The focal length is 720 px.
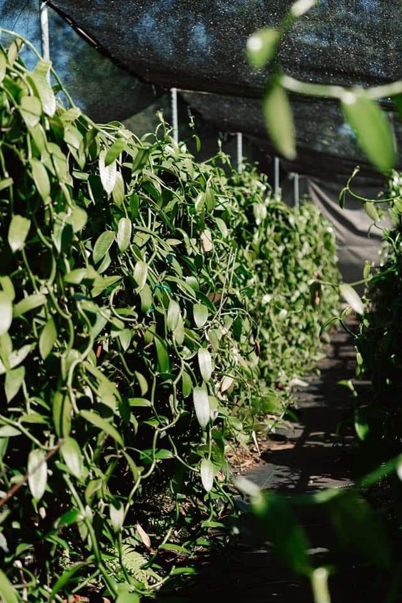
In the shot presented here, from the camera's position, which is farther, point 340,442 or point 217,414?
point 340,442

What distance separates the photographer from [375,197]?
8820 millimetres

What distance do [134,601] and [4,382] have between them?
0.48 m

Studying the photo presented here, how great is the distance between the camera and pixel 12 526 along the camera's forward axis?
1.16m

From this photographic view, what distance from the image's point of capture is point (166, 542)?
177 centimetres

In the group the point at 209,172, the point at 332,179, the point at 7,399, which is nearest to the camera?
the point at 7,399

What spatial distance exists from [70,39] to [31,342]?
206 centimetres

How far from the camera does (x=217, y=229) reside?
2.08m

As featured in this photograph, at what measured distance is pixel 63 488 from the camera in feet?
3.85

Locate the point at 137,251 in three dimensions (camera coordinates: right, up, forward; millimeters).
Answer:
(-130, 102, 1469)

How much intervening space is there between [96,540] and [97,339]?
0.39 meters

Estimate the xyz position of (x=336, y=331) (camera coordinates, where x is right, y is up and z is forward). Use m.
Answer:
(1.35, -0.30, 7.12)

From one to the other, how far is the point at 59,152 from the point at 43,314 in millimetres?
258

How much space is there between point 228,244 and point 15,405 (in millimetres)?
1035

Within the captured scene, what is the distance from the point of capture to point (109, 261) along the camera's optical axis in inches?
54.5

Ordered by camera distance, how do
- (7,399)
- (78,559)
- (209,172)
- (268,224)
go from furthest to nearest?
(268,224) → (209,172) → (78,559) → (7,399)

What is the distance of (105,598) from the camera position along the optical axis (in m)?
1.49

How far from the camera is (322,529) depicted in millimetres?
2080

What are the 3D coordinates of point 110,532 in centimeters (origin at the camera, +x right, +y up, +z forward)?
(-18, -45, 140)

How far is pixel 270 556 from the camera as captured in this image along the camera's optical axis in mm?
1868

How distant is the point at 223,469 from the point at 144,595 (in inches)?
13.7

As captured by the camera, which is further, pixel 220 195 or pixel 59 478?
pixel 220 195

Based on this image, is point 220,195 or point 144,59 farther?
point 144,59
